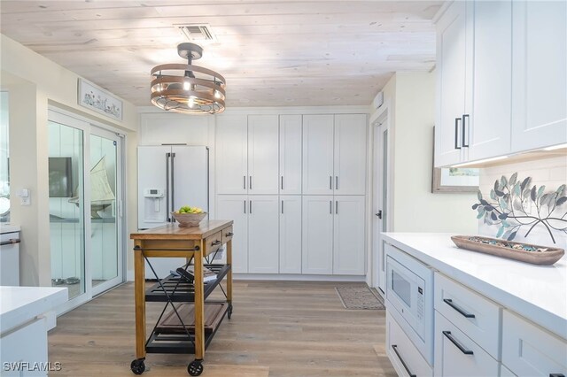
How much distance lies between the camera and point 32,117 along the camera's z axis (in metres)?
2.56

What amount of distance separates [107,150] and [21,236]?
5.24ft

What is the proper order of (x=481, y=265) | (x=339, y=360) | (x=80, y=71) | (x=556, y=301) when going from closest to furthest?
(x=556, y=301)
(x=481, y=265)
(x=339, y=360)
(x=80, y=71)

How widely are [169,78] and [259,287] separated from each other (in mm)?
2845

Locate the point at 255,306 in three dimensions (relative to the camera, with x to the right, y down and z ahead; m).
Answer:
(-0.31, 1.30, 3.26)

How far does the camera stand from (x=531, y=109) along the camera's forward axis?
1186 millimetres

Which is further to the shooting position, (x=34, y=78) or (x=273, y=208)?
(x=273, y=208)

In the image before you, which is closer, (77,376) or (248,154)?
(77,376)

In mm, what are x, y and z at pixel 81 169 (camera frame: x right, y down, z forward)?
(-2267, -213, 3305)

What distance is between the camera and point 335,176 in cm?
411

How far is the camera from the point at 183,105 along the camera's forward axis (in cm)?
257

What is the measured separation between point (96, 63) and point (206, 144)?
5.52ft

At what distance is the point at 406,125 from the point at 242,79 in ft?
5.70

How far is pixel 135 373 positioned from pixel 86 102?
106 inches

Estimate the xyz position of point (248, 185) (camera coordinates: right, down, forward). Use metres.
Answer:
(-0.50, -0.04, 4.20)

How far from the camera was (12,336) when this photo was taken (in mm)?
716

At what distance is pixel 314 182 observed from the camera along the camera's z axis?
4.13 meters

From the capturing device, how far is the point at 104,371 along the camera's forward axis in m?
2.10

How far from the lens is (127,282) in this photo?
4113 mm

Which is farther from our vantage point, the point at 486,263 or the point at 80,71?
the point at 80,71

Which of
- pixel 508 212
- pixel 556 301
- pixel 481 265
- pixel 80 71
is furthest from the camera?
pixel 80 71

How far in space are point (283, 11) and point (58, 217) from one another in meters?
2.99

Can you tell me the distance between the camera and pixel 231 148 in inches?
166
